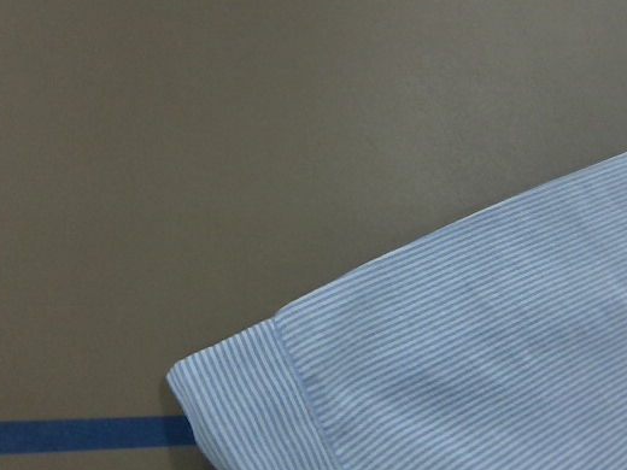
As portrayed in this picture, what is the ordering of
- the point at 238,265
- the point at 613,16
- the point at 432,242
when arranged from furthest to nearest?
the point at 613,16
the point at 432,242
the point at 238,265

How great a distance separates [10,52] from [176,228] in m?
0.100

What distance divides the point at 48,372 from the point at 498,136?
0.220m

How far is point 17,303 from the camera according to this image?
0.619 ft

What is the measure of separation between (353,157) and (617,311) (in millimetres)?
135

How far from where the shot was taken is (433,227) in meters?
0.245

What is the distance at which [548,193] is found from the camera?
266 millimetres

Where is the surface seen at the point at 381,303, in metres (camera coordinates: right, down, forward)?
(0.027, 0.027, 0.221)

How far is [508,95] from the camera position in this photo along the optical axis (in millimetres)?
286

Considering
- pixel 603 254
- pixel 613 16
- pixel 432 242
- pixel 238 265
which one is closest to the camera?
pixel 238 265

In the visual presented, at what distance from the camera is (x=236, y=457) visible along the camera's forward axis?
7.09 inches

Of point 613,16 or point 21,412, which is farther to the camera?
point 613,16

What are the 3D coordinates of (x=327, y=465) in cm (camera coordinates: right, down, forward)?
(0.5, 7.8, 18.9)

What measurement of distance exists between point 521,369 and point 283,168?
0.127 m

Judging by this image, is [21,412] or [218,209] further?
[218,209]

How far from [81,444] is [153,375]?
31 millimetres

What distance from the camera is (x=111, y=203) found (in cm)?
21.1

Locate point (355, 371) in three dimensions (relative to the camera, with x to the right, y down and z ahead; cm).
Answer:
(1.5, 5.0, 20.6)

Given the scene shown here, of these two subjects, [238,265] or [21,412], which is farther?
[238,265]

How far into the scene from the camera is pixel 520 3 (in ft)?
1.035

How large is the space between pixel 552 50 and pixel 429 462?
228 mm

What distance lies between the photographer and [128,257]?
0.205 meters

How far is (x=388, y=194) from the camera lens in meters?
0.245
